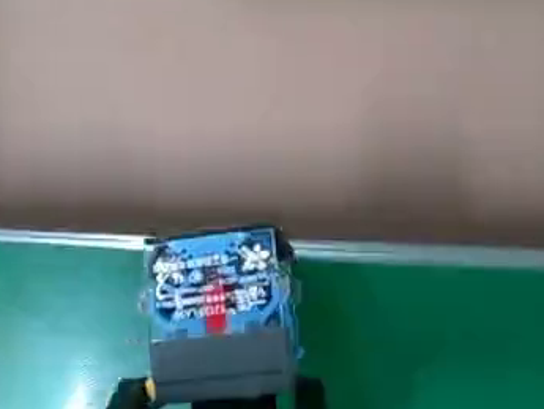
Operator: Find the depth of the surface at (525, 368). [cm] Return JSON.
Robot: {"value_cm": 16.7}
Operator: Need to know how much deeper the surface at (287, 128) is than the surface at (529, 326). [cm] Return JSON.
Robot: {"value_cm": 7.6}
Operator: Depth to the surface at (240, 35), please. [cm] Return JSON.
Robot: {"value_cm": 24.3}
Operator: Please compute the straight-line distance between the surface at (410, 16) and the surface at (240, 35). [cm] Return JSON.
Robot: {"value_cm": 6.7}
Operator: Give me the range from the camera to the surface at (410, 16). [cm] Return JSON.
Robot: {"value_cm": 23.3}
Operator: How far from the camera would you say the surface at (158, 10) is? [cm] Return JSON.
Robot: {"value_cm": 24.8}
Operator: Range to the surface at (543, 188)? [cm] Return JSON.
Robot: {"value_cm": 22.9}
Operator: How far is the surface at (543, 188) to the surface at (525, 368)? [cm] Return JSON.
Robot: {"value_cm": 8.6}
